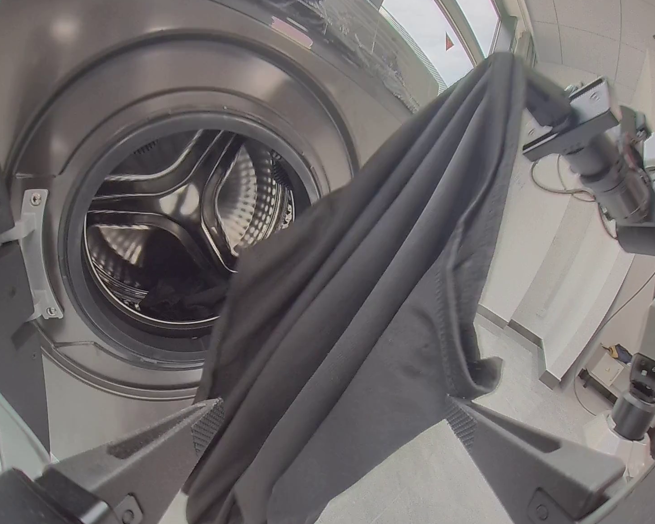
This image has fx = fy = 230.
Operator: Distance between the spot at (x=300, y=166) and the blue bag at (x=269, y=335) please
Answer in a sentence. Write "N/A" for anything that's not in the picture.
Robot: N/A
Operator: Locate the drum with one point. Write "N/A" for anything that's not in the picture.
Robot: (x=244, y=190)
